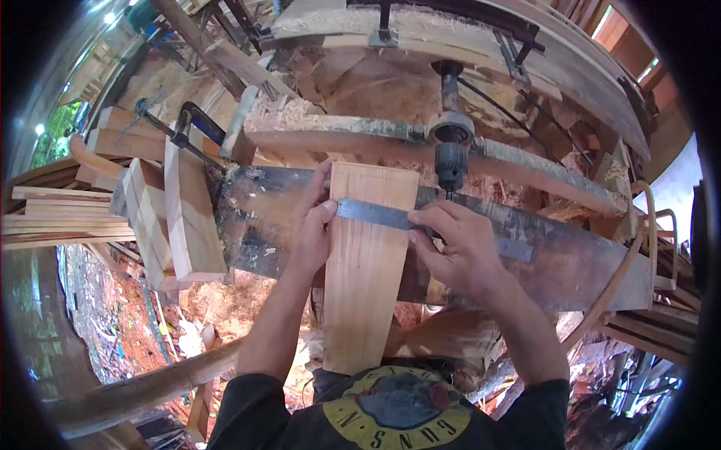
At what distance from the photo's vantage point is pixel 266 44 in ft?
1.474

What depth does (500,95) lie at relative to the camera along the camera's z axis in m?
1.174

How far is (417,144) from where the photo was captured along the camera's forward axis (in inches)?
17.94

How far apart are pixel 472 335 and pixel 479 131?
1022 mm

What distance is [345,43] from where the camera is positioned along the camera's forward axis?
1.334 feet

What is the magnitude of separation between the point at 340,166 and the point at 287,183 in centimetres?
20.4

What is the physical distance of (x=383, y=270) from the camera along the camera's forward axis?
329mm

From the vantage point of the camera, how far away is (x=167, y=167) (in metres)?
0.364

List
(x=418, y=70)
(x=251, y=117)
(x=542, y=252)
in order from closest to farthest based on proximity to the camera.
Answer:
(x=542, y=252)
(x=251, y=117)
(x=418, y=70)

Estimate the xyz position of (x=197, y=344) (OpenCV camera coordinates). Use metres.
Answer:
(-1.054, 0.718, 1.154)

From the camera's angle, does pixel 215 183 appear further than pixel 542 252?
Yes

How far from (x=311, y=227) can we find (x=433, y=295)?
248mm

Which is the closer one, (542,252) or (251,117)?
(542,252)

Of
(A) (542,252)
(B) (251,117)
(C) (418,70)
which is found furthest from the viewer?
(C) (418,70)

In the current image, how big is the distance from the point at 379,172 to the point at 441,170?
0.159 m

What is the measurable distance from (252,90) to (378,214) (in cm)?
48.9

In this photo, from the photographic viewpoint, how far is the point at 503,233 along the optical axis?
0.403 metres

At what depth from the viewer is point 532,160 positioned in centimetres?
40.5

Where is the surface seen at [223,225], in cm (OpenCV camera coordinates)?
(-29.3, -2.5, 45.4)

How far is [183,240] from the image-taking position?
333mm

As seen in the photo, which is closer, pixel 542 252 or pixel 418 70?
pixel 542 252

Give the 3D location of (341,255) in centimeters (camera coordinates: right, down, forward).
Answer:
(-2.1, 2.6, 33.2)

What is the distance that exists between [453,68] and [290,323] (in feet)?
2.071
